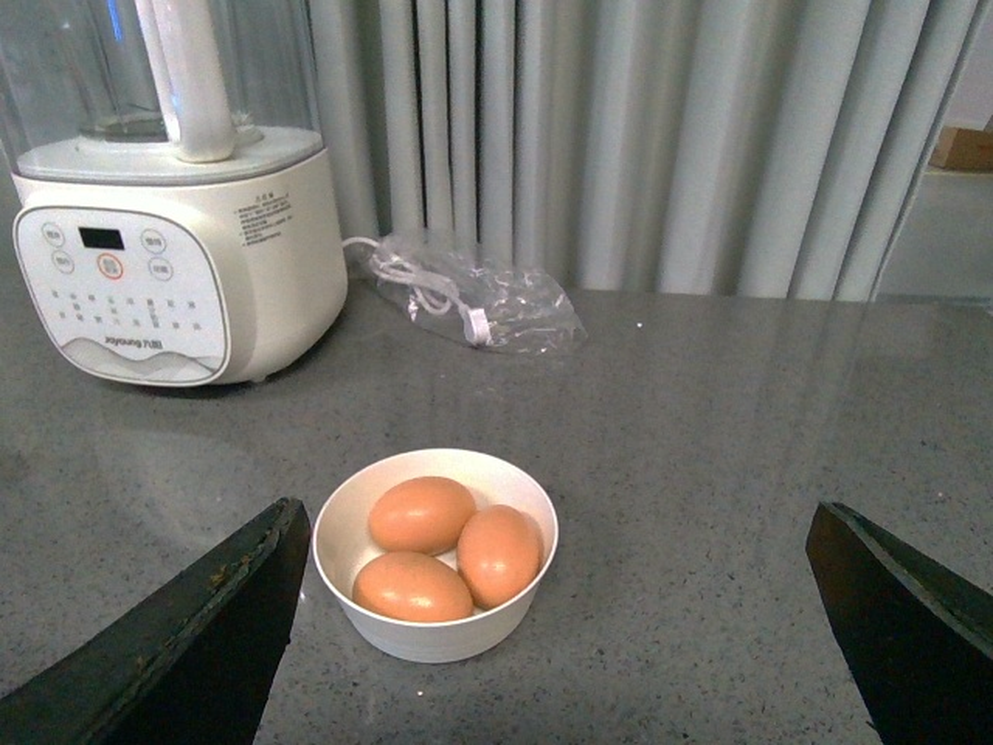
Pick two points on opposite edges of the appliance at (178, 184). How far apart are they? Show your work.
Actual span ≈ 21.4 cm
Opposite edges: (23, 205), (329, 165)
Span in the image = √((329 - 23)² + (205 - 165)²) = 309 px
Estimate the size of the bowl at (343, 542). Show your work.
Actual span ≈ 11.8 cm
Opposite edges: (345, 611), (539, 485)
Span in the image = √((539 - 345)² + (611 - 485)²) = 231 px
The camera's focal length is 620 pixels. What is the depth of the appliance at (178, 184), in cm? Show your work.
Depth = focal length × actual span / span in the image = 620 × 21.4 / 309 = 42.9 cm
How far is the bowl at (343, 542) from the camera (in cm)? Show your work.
Depth = focal length × actual span / span in the image = 620 × 11.8 / 231 = 31.7 cm
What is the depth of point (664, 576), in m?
0.34
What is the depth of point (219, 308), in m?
0.43
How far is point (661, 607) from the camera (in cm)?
32.0
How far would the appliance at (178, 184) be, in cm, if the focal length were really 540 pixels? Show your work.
Depth = focal length × actual span / span in the image = 540 × 21.4 / 309 = 37.4 cm
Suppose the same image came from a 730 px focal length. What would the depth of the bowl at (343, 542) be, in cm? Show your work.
Depth = focal length × actual span / span in the image = 730 × 11.8 / 231 = 37.3 cm
